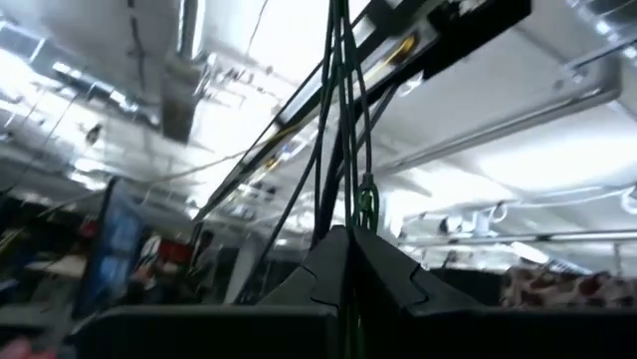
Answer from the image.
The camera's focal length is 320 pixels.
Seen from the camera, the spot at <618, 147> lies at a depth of 2.79 metres.
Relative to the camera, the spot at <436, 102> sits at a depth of 2.67 metres.
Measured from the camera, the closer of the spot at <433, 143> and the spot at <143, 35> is the spot at <143, 35>.
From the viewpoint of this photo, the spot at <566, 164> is 3.17 metres away.
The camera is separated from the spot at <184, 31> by 2.25 metres.
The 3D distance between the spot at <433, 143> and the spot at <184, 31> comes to 2.36 metres.
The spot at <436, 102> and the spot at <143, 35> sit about 2.33 metres from each other.
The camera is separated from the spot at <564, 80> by 2.17 metres.
